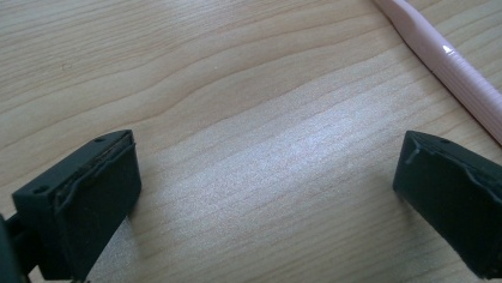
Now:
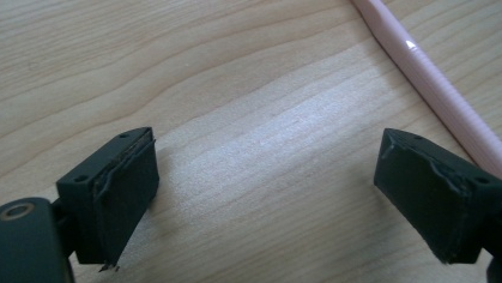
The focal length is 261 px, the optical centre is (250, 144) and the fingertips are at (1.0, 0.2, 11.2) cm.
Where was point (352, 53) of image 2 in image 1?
[384, 59]
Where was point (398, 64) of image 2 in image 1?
[432, 70]
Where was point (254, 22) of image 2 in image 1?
[283, 28]
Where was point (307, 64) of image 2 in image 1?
[337, 68]
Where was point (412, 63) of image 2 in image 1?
[449, 67]
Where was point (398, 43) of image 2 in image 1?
[433, 47]
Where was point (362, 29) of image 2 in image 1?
[392, 36]
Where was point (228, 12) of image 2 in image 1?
[257, 19]
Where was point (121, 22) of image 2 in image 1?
[153, 26]
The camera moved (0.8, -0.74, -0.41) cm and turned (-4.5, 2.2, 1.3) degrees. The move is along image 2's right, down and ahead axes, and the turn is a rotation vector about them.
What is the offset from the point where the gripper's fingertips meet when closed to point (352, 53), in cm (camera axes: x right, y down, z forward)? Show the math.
In image 1: (384, 59)
Lens distortion: small
Without the rotation = (384, 59) rotated by (4.5, -2.2, -1.3) degrees = (373, 35)
Shift in x = 373 - 352 = 21 px
Pixels from centre = 373 - 250 = 123 px
Depth = (focal length * move right - pixels from centre * move ahead) / shift = (261 * 0.8 - 123 * (-0.41)) / 21 = (208.8 - (-50.43)) / 21 = 259.23 / 21 = 12.3 cm
Right of the camera = (x - centre x) * depth / focal length = (352 - 250) * 12.3 / 261 = 4.8 cm
Down from the camera = (y - centre y) * depth / focal length = (53 - 144) * 12.3 / 261 = -4.3 cm
From the fingertips = (right, down, depth) - fingertips = (4.8, -4.3, 12.3) - (1.0, 0.2, 11.2) = (3.8, -4.5, 1.1) cm
Between the fingers? no
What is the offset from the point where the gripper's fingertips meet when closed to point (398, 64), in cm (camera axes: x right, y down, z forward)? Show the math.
In image 1: (432, 70)
Lens distortion: small
Without the rotation = (432, 70) rotated by (4.5, -2.2, -1.3) degrees = (420, 45)
Shift in x = 420 - 398 = 22 px
Pixels from centre = 420 - 250 = 170 px
Depth = (focal length * move right - pixels from centre * move ahead) / shift = (261 * 0.8 - 170 * (-0.41)) / 22 = (208.8 - (-69.7)) / 22 = 278.5 / 22 = 12.7 cm
Right of the camera = (x - centre x) * depth / focal length = (398 - 250) * 12.7 / 261 = 7.2 cm
Down from the camera = (y - centre y) * depth / focal length = (64 - 144) * 12.7 / 261 = -3.9 cm
From the fingertips = (right, down, depth) - fingertips = (7.2, -3.9, 12.7) - (1.0, 0.2, 11.2) = (6.2, -4.1, 1.5) cm
Between the fingers? no
